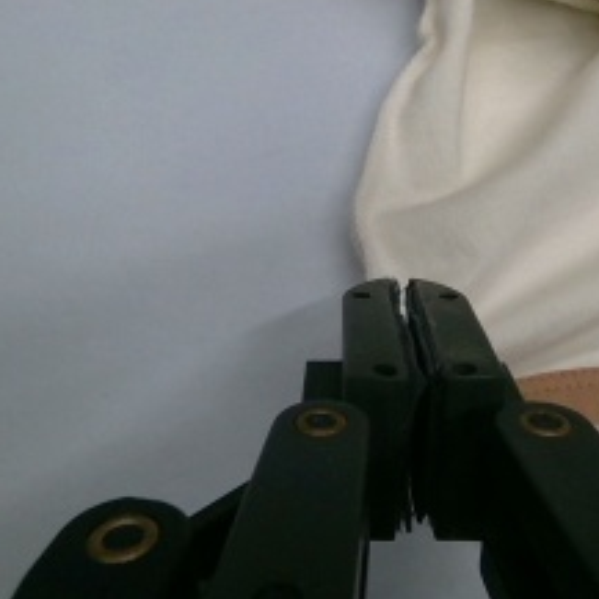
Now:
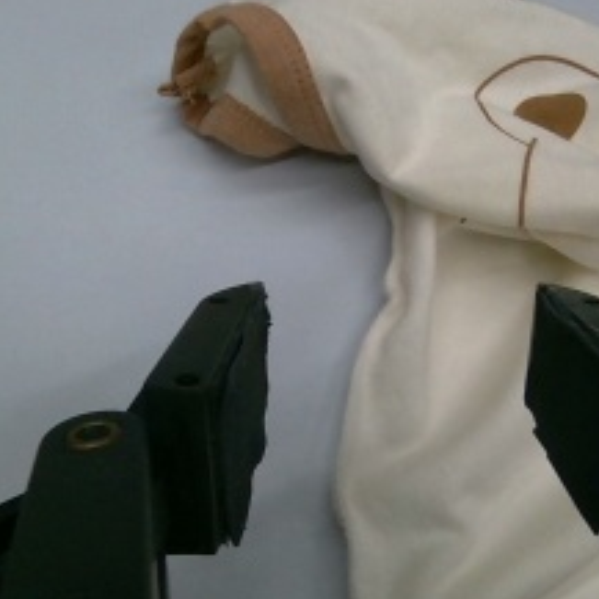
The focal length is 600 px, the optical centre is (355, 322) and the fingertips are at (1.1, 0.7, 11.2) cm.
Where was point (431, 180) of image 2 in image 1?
out of view
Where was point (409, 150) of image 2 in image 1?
out of view
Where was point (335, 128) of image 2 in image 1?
out of view
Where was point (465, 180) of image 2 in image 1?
out of view
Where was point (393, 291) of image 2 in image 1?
[427, 36]
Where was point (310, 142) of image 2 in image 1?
out of view
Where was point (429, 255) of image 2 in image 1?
[466, 3]
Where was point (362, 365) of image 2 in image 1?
[391, 107]
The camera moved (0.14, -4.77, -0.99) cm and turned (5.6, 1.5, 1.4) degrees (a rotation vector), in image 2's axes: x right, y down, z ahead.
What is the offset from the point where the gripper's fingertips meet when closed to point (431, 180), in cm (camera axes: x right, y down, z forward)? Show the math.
Match in image 1: out of view, so can't triangulate
Estimated depth ≈ 15.8 cm
Right of the camera = (x − centre x) × depth / focal length = (431 − 355) × 15.8 / 600 = 2.0 cm
Down from the camera = (y − centre y) × depth / focal length = (180 − 322) × 15.8 / 600 = -3.7 cm
From the fingertips = (right, down, depth) − fingertips = (2.0, -3.7, 15.8) − (1.1, 0.7, 11.2) = (0.9, -4.4, 4.6) cm
Would the fingertips close on that exact spot? no
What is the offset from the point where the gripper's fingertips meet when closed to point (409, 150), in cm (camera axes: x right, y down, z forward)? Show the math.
Match in image 1: out of view, so can't triangulate
Estimated depth ≈ 16.1 cm
Right of the camera = (x − centre x) × depth / focal length = (409 − 355) × 16.1 / 600 = 1.4 cm
Down from the camera = (y − centre y) × depth / focal length = (150 − 322) × 16.1 / 600 = -4.6 cm
From the fingertips = (right, down, depth) − fingertips = (1.4, -4.6, 16.1) − (1.1, 0.7, 11.2) = (0.3, -5.3, 4.9) cm
Would the fingertips close on that exact spot? no
